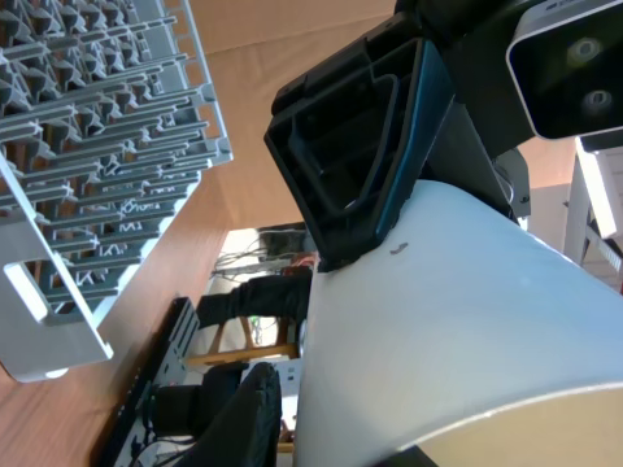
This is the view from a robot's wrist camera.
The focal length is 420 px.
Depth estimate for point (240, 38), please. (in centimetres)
I'd estimate 80.7 centimetres.
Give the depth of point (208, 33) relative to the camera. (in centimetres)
Roughly 80.5 centimetres from the viewpoint.
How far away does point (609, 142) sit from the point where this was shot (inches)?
The camera is 5.9 inches from point (609, 142).
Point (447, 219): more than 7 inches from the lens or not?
No
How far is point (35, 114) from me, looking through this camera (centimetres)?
37.3 centimetres from the camera.
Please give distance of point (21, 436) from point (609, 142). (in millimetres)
485 millimetres or so.
